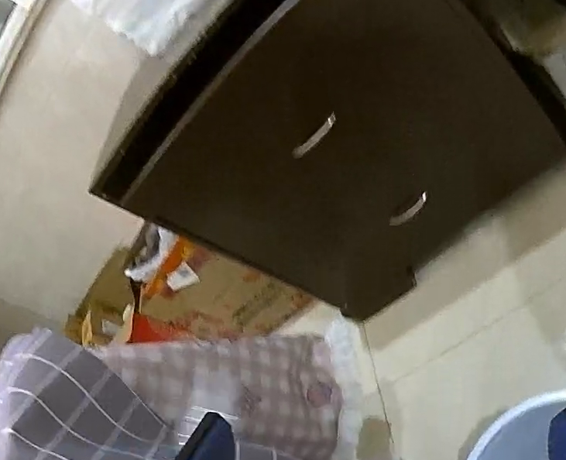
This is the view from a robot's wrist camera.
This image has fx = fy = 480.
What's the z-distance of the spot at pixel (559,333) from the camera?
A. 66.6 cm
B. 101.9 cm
A
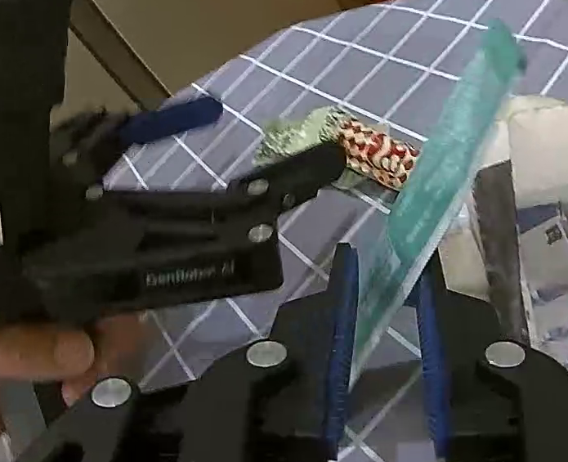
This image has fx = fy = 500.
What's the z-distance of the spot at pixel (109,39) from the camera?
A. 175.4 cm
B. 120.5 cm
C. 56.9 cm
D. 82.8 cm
D
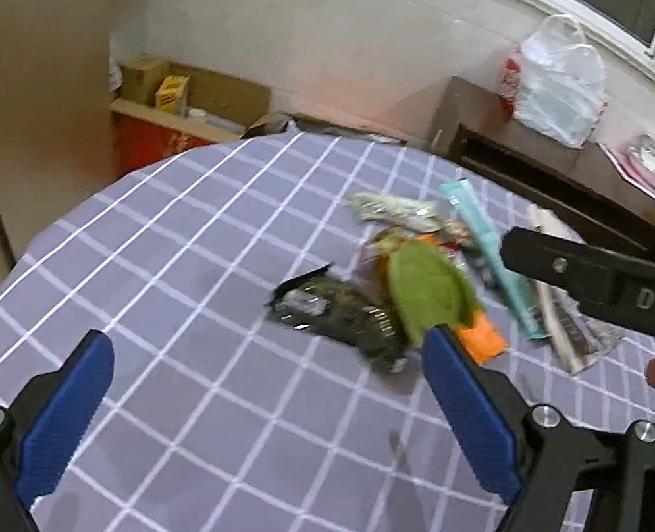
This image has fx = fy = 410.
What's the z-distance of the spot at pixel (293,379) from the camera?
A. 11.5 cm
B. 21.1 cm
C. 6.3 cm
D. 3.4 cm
B
